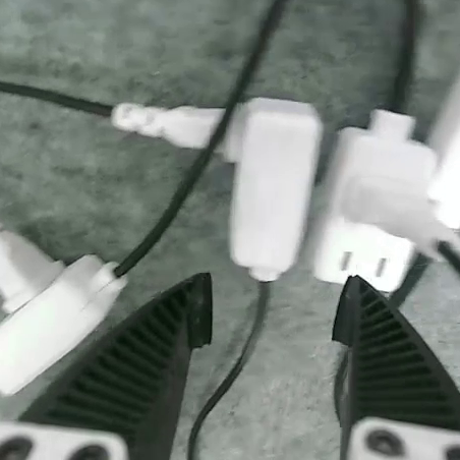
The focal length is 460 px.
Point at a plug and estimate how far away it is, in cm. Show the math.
Position in the image: (279, 139)
Opposite edges: (234, 186), (310, 193)
Size in the image = √((310 - 234)² + (193 - 186)²) = 76 px
Physical size ≈ 2.2 cm
Depth = focal length · physical size / size in the image = 460 · 2.2 / 76 = 13.3 cm
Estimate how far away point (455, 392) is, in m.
0.08
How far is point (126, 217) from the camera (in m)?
0.17
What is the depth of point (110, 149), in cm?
15.6
